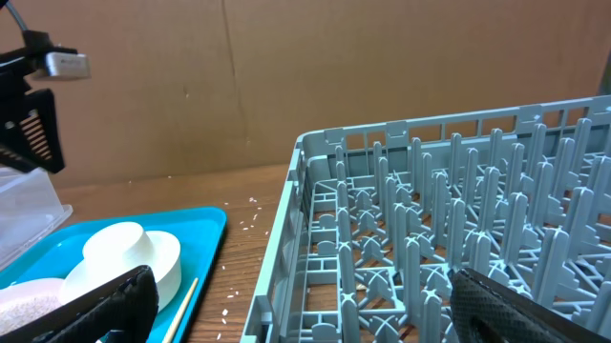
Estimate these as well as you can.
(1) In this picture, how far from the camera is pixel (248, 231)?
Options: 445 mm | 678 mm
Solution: 445 mm
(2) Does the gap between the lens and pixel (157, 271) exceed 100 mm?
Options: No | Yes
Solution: Yes
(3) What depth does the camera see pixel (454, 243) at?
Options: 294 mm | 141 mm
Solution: 294 mm
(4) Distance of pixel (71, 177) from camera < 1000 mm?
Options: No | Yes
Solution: Yes
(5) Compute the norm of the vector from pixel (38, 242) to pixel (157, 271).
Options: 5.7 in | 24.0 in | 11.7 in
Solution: 11.7 in
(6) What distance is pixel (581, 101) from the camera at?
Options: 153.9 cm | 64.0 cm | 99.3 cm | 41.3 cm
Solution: 41.3 cm
